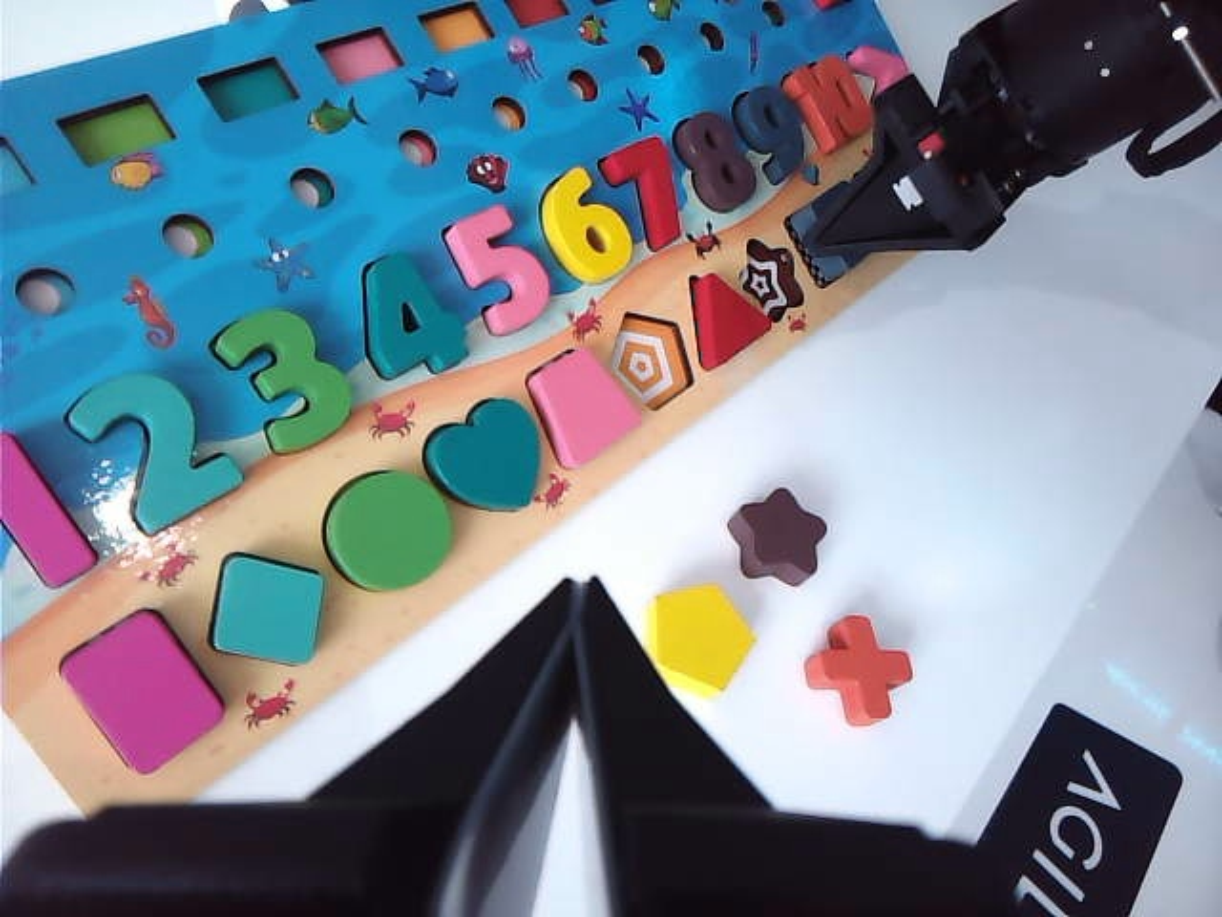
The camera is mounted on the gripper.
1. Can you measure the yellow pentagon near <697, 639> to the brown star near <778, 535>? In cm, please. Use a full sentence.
Between the yellow pentagon near <697, 639> and the brown star near <778, 535>, the distance is 5.1 centimetres.
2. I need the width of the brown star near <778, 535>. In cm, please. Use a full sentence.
To fit around the brown star near <778, 535>, the fingers should spread 3.4 centimetres.
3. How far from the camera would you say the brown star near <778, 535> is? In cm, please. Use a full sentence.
From the lens, the brown star near <778, 535> is about 30.3 centimetres away.
